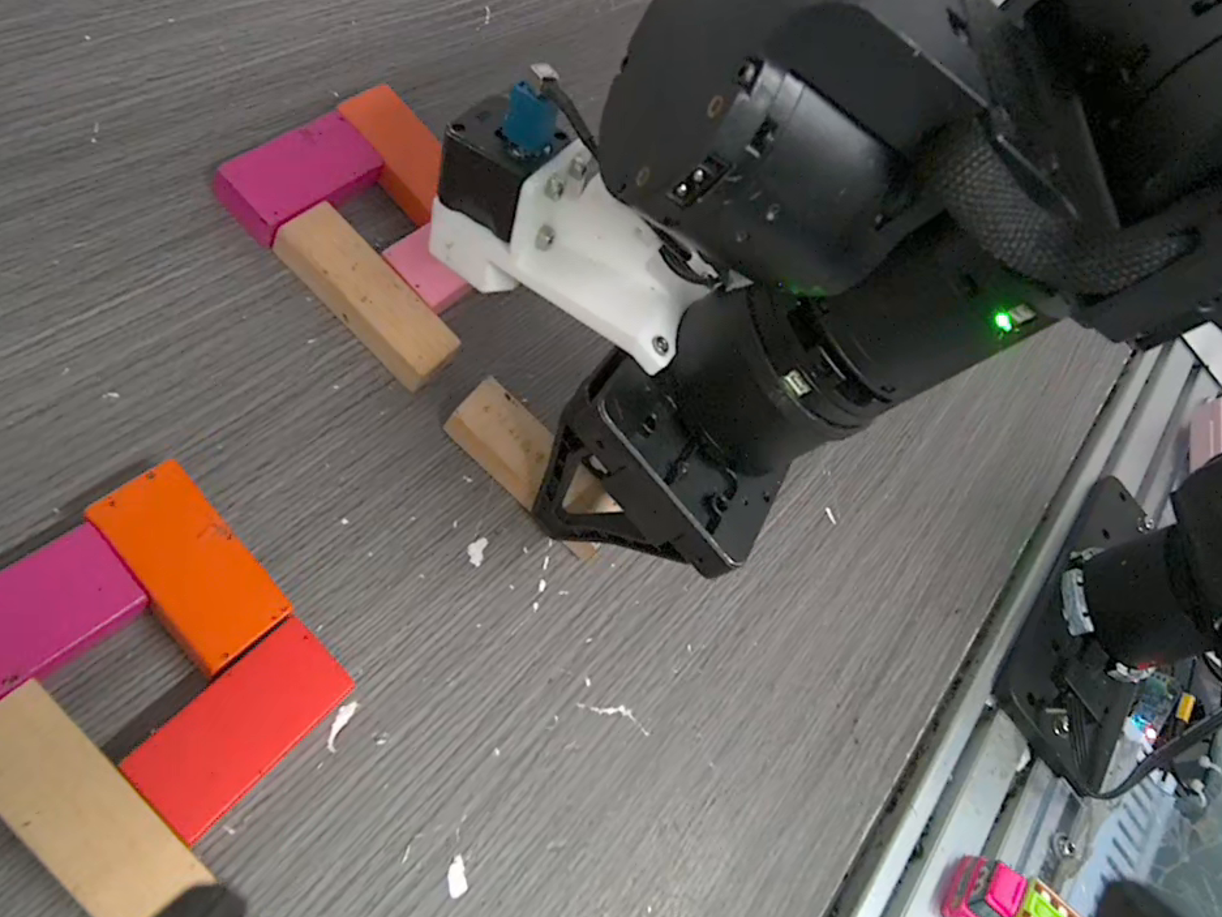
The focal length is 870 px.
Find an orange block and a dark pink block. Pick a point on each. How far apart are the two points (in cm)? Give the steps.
Orange block: pixel (219, 601), depth ≈ 26.9 cm
Dark pink block: pixel (9, 629), depth ≈ 24.1 cm
Gap in the image plane ≈ 4.4 cm
Depth gap = 26.9 − 24.1 = 2.8 cm
Distance = √(gap in the image plane² + depth gap²) = √(4.4² + 2.8²) = 5.2 cm
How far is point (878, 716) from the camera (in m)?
0.401
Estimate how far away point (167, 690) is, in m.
0.266
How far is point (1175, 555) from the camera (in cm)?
44.1
